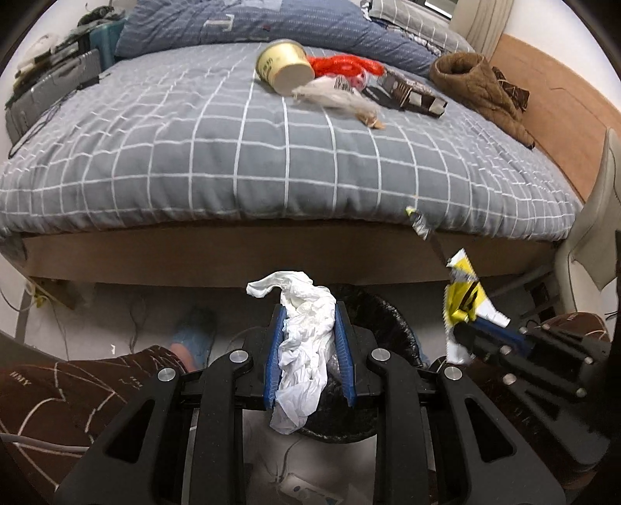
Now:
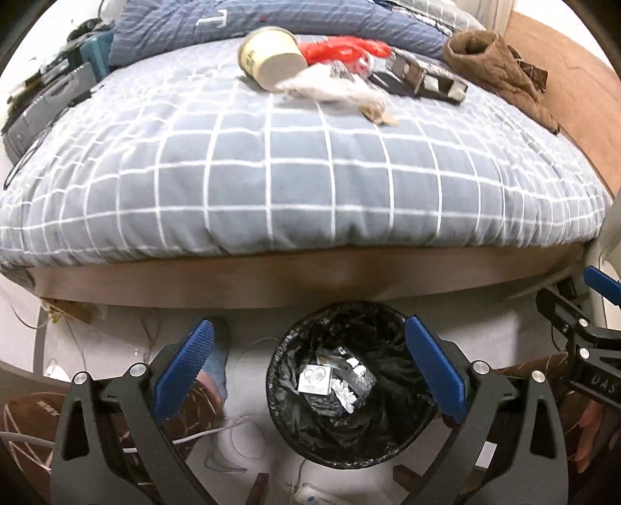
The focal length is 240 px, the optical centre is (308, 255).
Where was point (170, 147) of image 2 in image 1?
[205, 126]
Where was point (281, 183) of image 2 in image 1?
[296, 163]
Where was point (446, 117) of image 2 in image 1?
[425, 127]
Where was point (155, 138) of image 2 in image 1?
[187, 119]
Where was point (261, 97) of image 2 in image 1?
[275, 98]
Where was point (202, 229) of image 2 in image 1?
[229, 194]
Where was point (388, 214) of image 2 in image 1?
[376, 193]
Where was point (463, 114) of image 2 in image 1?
[440, 126]
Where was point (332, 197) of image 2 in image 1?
[335, 177]
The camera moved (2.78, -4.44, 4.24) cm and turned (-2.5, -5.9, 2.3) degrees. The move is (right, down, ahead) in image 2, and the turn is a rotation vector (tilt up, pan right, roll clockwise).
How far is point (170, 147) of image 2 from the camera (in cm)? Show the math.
Match in image 1: (205, 126)
Lens distortion: too large to triangulate
Depth by eye ≈ 16.6 cm
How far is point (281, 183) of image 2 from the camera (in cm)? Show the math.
Match in image 1: (296, 163)
Lens distortion: small
Without the rotation = (296, 163) rotated by (2.5, 5.9, -2.3) degrees = (317, 151)
Parallax in x = 317 − 281 = 36 px
Pixels from centre = 317 − 308 = 9 px
Depth = (focal length × move right − pixels from centre × move ahead) / parallax = (240 × 2.78 − 9 × 4.24) / 36 = (667.2 − 38.16) / 36 = 629.04 / 36 = 17.5 cm
